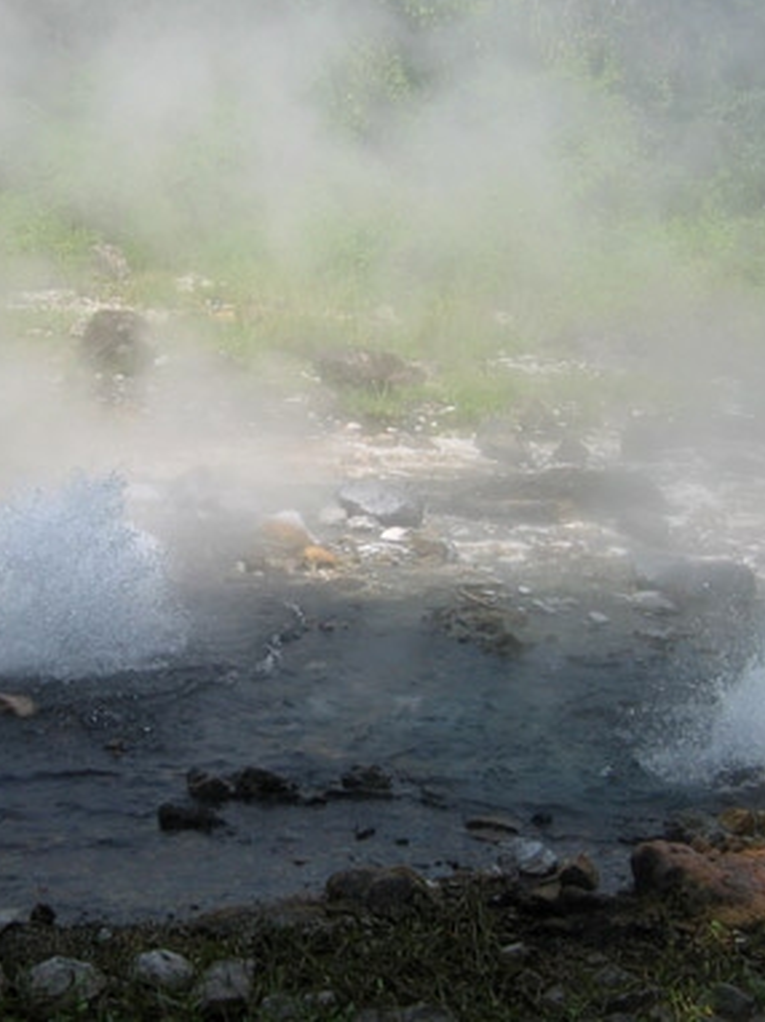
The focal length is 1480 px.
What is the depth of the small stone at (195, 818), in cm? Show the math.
Endpoints: (156, 821), (225, 821)
True size ≈ 18.4 cm
Size in the image = 225 - 156 = 69 px
Distance = focal length · true size / size in the image = 1480 · 18.4 / 69 = 394.7 cm
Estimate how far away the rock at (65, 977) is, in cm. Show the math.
Endpoints: (25, 978), (106, 981)
True size ≈ 16.1 cm
Size in the image = √((106 - 25)² + (981 - 978)²) = 81 px
Distance = focal length · true size / size in the image = 1480 · 16.1 / 81 = 294.2 cm
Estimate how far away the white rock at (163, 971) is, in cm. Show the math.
Endpoints: (135, 959), (193, 978)
True size ≈ 12.6 cm
Size in the image = √((193 - 135)² + (978 - 959)²) = 61 px
Distance = focal length · true size / size in the image = 1480 · 12.6 / 61 = 305.7 cm
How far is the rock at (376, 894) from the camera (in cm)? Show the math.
Endpoints: (324, 893), (429, 890)
True size ≈ 24.5 cm
Size in the image = √((429 - 324)² + (893 - 890)²) = 105 px
Distance = focal length · true size / size in the image = 1480 · 24.5 / 105 = 345.3 cm
